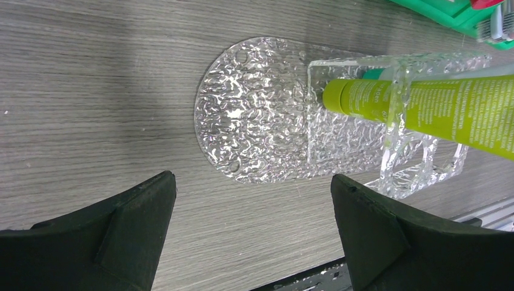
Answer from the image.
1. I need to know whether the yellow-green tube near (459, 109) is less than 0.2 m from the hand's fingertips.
yes
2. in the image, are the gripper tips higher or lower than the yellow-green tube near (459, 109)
lower
